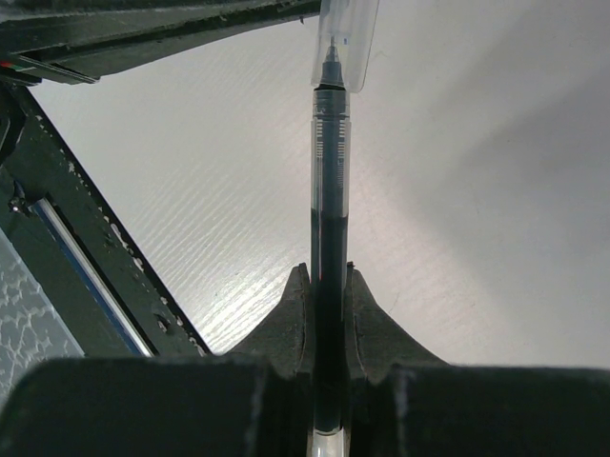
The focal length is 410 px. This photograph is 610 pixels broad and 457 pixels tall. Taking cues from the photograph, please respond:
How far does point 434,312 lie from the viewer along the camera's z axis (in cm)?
18.7

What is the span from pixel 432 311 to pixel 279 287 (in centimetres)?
8.5

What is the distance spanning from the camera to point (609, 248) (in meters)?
0.14

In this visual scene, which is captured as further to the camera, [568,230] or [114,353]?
[114,353]

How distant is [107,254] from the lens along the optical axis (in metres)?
0.30

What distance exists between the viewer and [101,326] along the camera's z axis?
0.32 meters

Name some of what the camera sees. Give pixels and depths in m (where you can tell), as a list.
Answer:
- black base rail (71, 190): 0.303 m
- clear cap (345, 43)
- slim dark pen (329, 190): 0.102 m

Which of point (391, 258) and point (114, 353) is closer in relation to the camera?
point (391, 258)

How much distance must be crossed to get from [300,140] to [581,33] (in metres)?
0.12

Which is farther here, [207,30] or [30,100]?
[30,100]

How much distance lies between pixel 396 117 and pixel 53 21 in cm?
12.5

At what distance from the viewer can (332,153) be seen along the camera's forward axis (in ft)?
0.33

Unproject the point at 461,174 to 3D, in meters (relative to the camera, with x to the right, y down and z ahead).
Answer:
(0.065, -0.022, 0.165)

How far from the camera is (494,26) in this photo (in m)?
0.15

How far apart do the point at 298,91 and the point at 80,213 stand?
20.0cm

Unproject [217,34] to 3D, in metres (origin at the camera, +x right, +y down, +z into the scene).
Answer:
(-0.022, -0.050, 0.107)

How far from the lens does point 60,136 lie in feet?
0.97

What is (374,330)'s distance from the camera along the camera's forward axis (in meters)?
0.09
